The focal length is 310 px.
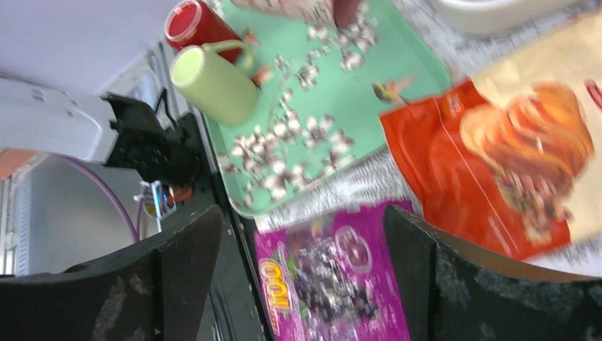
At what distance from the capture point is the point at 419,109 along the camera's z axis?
31.3 cm

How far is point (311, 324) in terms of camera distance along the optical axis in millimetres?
273

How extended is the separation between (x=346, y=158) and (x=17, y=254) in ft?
2.316

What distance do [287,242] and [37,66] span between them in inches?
24.30

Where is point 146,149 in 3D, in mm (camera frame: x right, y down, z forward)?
(-188, -29, 366)

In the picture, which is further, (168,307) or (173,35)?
(173,35)

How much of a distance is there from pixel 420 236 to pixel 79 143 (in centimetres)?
35.5

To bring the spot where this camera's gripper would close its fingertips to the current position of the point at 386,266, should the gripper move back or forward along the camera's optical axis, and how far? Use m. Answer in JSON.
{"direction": "forward", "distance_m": 0.107}

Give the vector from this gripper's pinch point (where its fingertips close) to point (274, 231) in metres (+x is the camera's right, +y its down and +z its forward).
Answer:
(-0.029, 0.039, 0.157)

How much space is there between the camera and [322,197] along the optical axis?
1.235 feet

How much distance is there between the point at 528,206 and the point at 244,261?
317 millimetres

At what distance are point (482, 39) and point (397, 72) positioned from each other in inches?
3.85

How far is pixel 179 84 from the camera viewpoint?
1.262 feet

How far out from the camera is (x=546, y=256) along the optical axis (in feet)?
0.888

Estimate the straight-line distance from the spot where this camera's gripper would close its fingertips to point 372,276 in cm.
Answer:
14.1

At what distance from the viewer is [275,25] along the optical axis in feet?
1.597

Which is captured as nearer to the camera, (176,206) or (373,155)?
(373,155)

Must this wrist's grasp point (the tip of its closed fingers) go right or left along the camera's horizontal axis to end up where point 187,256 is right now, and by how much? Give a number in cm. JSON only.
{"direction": "left", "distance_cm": 4.0}

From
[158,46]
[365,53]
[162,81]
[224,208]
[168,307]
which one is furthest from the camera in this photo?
[158,46]

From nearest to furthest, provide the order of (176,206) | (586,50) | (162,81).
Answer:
(586,50) < (176,206) < (162,81)

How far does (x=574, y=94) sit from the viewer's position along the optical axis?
0.269m

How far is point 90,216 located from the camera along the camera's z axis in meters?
0.556

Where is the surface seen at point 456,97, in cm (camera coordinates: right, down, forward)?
(15.2, -7.6, 30.6)

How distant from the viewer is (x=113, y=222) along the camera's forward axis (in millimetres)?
523

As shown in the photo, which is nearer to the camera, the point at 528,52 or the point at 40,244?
the point at 528,52

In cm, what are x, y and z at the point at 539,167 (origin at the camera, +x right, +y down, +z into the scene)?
(20.8, -0.6, 26.8)

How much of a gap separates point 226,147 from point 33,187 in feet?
1.733
